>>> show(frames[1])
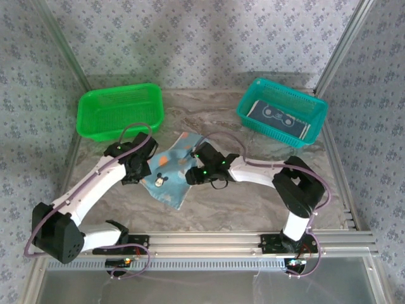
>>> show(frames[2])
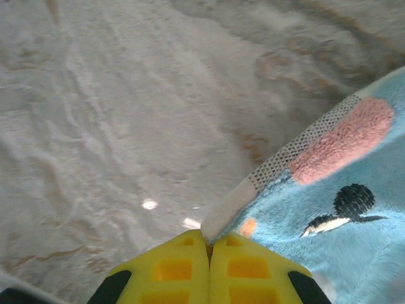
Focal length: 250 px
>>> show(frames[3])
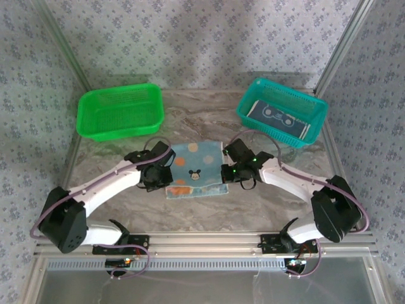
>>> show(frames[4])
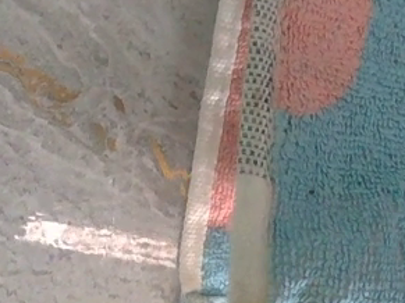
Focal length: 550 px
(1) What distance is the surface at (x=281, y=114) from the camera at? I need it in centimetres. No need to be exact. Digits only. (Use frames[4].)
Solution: 12
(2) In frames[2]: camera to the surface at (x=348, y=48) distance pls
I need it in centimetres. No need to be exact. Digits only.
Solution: 19
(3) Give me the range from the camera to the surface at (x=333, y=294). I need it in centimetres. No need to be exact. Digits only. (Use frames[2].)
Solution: 21
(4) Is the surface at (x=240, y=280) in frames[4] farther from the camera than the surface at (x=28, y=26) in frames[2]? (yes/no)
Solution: no
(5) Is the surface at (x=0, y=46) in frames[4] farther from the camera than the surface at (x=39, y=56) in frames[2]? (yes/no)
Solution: no
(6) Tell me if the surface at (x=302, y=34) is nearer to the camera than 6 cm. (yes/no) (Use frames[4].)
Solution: no
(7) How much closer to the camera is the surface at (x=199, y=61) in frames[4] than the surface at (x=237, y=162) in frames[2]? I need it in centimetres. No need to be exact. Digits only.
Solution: 6
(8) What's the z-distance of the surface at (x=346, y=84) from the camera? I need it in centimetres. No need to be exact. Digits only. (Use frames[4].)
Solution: 13
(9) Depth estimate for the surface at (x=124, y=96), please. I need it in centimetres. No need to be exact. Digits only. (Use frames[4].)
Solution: 14
